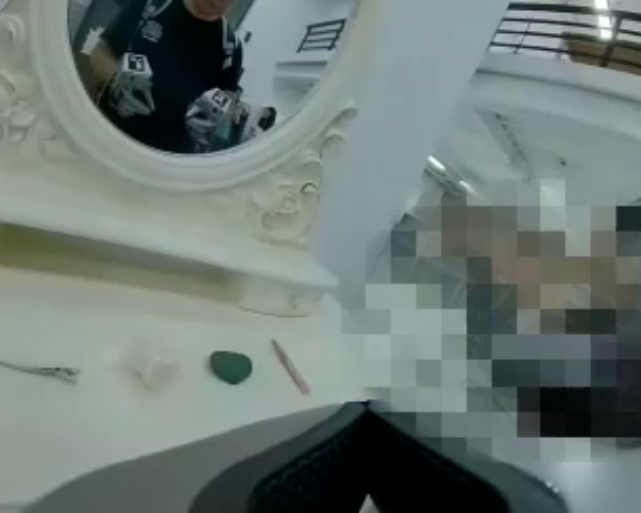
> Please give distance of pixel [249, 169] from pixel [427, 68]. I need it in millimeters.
about 490 mm
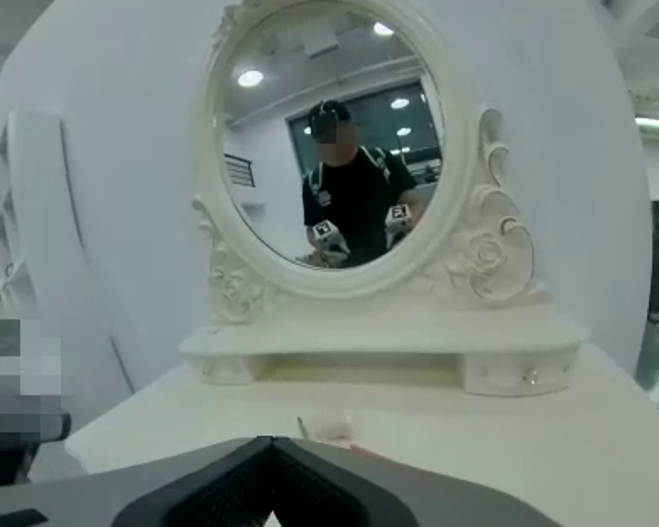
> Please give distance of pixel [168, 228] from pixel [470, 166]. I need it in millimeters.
about 729 mm
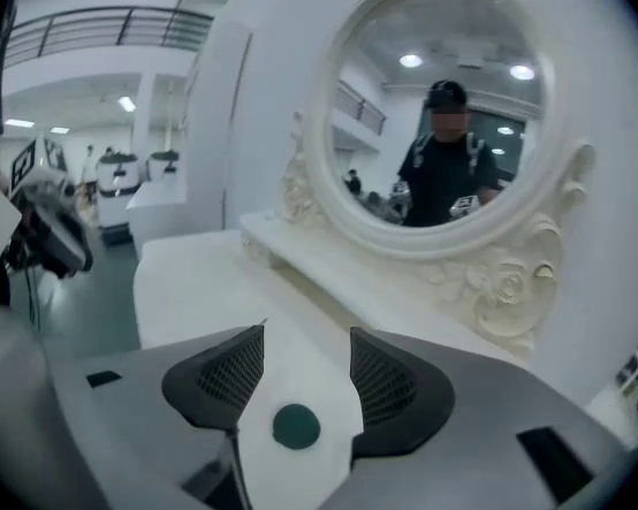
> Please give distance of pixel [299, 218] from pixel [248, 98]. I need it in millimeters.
about 791 mm
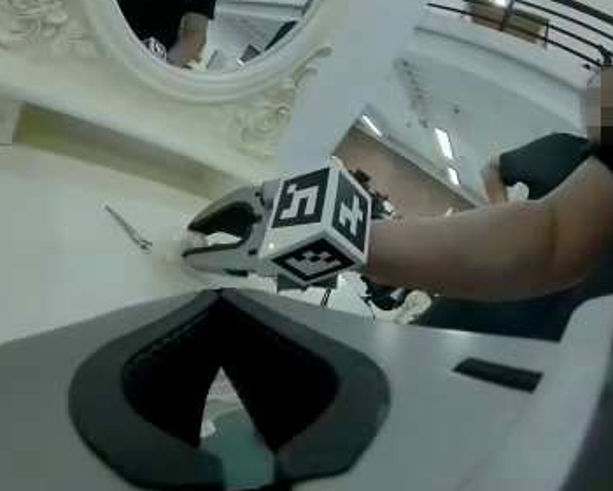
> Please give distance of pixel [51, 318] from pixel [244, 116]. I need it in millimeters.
about 505 mm
